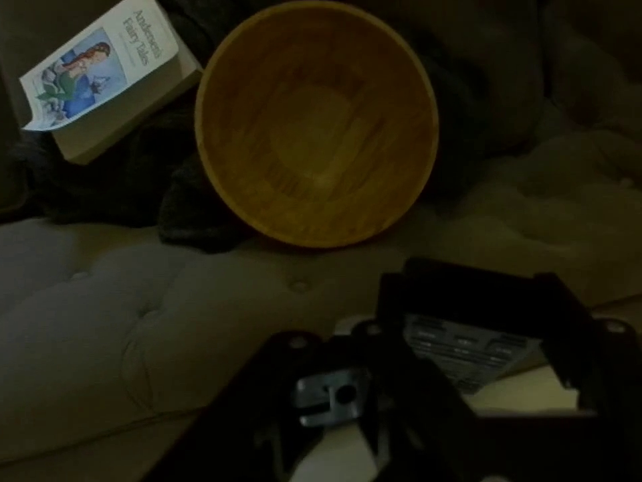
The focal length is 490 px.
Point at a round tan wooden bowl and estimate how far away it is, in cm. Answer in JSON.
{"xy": [316, 108], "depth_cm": 66.2}
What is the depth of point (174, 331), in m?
0.484
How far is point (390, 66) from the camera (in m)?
0.605
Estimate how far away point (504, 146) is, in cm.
86.5
